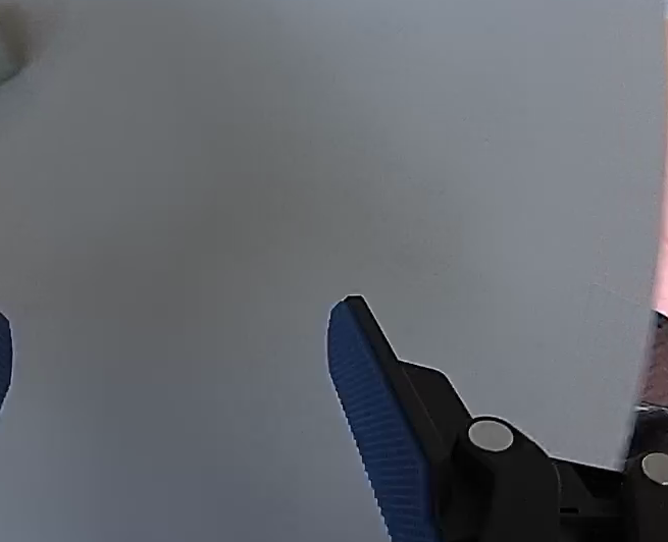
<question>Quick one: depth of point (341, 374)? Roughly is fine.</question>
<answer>It's about 12 centimeters away.</answer>
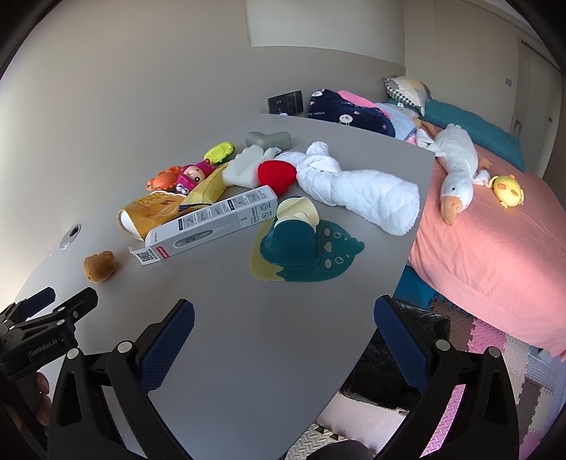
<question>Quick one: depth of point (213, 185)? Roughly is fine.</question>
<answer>It's about 25 centimeters away.</answer>
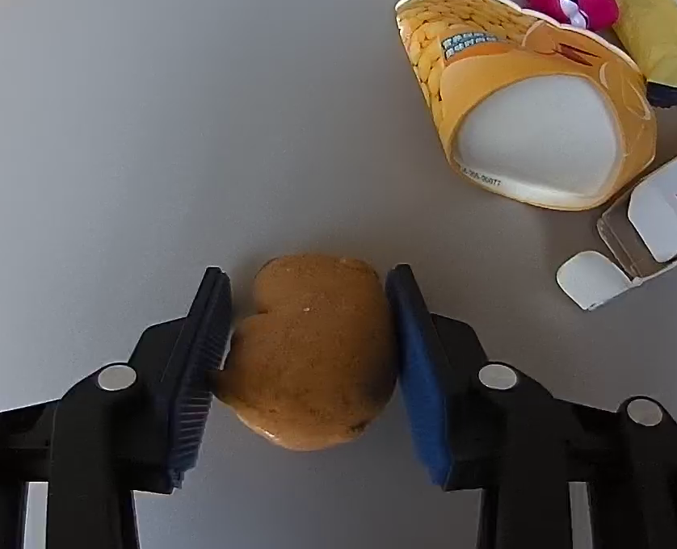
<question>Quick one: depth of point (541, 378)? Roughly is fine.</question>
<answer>It's about 12 centimeters away.</answer>
